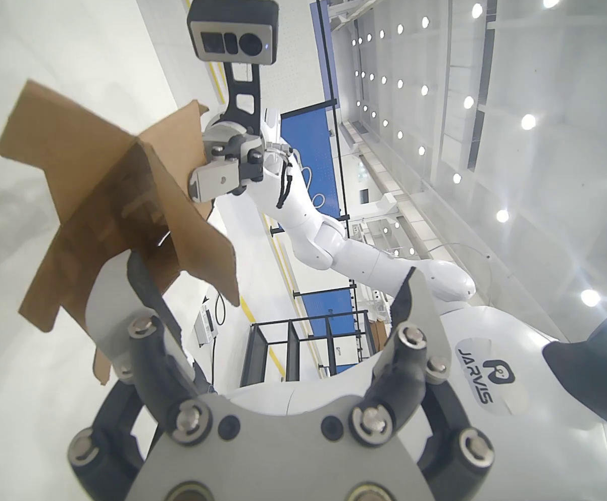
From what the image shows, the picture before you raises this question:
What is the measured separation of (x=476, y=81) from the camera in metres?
3.67

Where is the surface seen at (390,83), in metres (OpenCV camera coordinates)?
(2.013, -3.885, 5.713)

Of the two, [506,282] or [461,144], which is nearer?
[506,282]

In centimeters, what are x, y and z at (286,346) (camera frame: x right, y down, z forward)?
(-22.4, 123.5, 307.2)

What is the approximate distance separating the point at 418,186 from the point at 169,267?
244.45 inches

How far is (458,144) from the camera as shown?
4.34 m

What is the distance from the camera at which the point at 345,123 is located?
6.73 m

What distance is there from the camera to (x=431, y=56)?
14.241 feet

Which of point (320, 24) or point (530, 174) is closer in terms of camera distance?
point (320, 24)

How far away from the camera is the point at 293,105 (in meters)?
2.64

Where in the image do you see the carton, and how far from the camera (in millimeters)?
(112, 199), 111 millimeters

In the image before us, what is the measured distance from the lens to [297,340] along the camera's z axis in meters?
2.21

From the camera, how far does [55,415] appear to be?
19.2cm

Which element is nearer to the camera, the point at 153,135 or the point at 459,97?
the point at 153,135

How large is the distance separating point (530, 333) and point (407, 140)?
6.30m

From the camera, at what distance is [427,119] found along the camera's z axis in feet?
16.17

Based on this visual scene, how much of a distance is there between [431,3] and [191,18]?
5917mm

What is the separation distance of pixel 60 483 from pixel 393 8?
718.6cm
